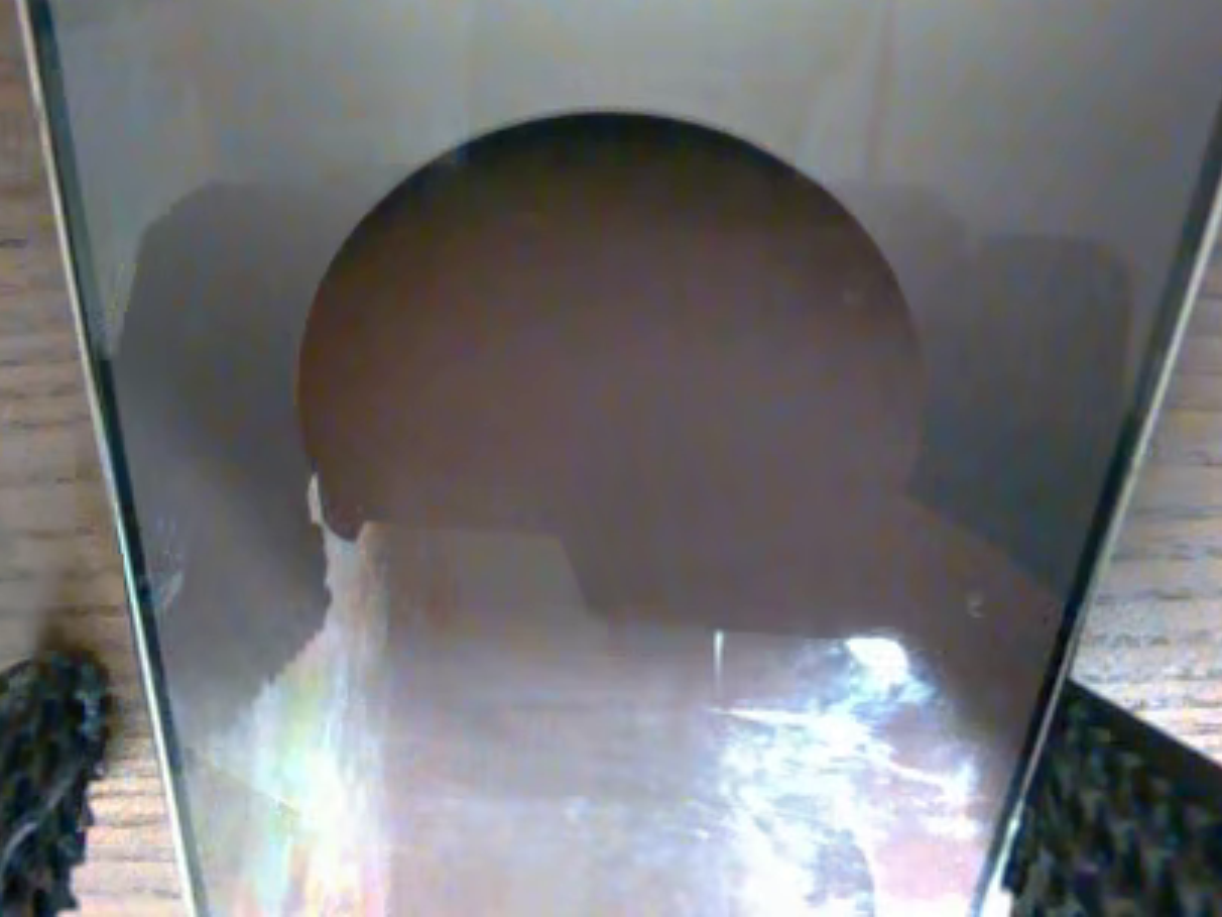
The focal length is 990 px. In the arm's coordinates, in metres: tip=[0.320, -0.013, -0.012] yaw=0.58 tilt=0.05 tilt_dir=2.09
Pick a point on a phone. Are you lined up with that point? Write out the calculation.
Phone: at (642, 161)
Going straight down, the gripper lands at: (557, 721)
Offset right in the image ≈ 0.006 m
Offset up in the image ≈ 0.055 m
Image right, in the arm's axes = (cos(yaw), sin(yaw)) = (cos(0.58), sin(0.58)) = (0.836, 0.548)
Image up, in the arm's axes = (-sin(yaw), cos(yaw)) = (-0.548, 0.836)
Move = offset right × image right + offset up × image up = 0.006 × (0.836, 0.548) + 0.055 × (-0.548, 0.836) = (-0.025, 0.049) m
New position = tip + move = (0.320, -0.013) + (-0.025, 0.049) = (0.295, 0.036) m
Length of the move = √((-0.025)² + 0.049²) = 0.055 m
Lined up (within 0.02 m)? 0.055 ≥ 0.02, so no
